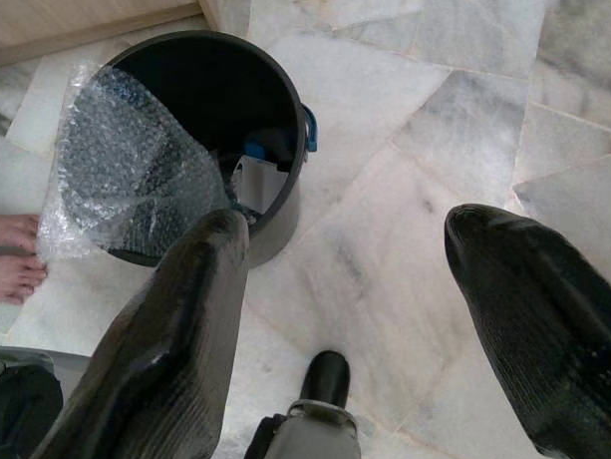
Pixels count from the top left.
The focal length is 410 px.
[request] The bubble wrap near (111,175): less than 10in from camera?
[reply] Nope.
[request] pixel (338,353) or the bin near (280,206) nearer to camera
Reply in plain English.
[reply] the bin near (280,206)
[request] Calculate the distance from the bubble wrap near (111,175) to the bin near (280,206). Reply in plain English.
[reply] I get 8.1in.
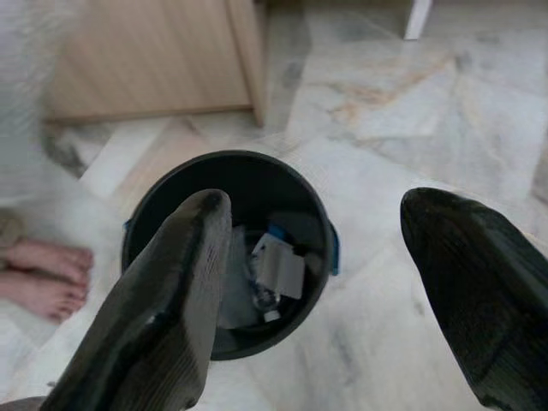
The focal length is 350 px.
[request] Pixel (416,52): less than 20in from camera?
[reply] Nope.
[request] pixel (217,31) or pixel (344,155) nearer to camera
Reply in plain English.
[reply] pixel (217,31)
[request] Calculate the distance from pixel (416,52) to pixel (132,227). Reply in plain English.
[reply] I get 31.9in.
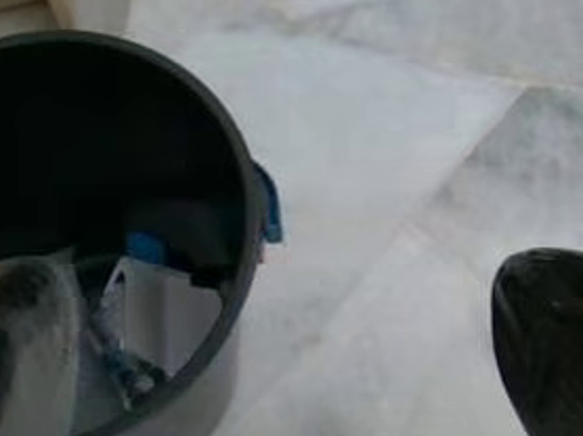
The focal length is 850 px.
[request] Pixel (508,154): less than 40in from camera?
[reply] Yep.
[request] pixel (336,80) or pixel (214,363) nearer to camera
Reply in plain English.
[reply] pixel (214,363)
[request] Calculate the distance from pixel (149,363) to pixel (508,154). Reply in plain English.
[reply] I get 15.4in.
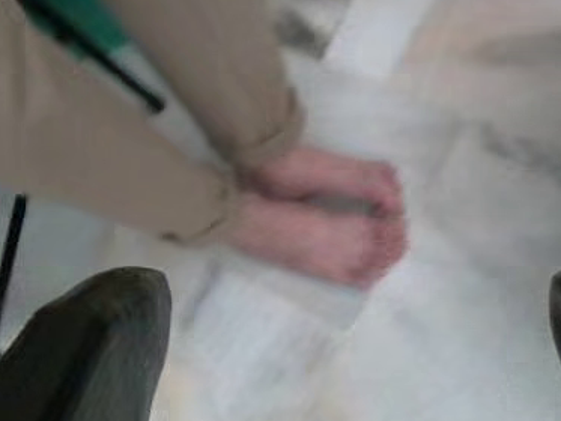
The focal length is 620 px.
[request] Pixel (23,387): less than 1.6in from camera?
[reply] Nope.
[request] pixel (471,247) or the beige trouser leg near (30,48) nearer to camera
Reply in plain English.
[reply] the beige trouser leg near (30,48)
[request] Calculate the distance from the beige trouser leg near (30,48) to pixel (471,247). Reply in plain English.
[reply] I get 19.7in.
